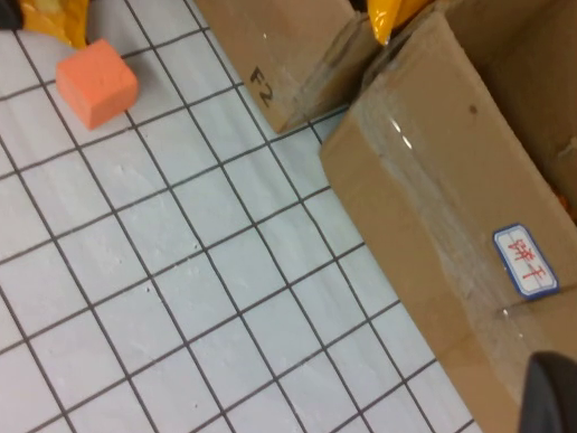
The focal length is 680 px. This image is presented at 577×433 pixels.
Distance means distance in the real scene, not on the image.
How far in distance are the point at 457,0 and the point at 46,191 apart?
26.4 centimetres

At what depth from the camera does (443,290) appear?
411 mm

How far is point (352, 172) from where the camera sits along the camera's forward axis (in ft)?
1.456

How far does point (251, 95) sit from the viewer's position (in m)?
0.485

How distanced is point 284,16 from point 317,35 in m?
0.031

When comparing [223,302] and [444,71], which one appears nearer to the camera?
[444,71]

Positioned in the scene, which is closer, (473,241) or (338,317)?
(473,241)

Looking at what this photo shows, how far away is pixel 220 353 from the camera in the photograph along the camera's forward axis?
0.425m

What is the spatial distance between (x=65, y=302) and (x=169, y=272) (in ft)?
0.208

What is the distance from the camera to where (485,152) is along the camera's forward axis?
32.4 centimetres

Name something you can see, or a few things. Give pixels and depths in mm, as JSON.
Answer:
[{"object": "orange block", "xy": [97, 84], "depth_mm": 417}]

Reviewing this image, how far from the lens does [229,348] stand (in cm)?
42.8

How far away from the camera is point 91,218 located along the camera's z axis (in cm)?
42.6

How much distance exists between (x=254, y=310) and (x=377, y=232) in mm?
97

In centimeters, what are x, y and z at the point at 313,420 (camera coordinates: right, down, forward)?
(1.6, 12.9, 43.1)

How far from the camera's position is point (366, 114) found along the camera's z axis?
1.284 ft

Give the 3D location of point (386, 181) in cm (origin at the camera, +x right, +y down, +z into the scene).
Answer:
(5.9, -2.1, 40.9)

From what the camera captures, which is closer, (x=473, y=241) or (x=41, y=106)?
(x=473, y=241)
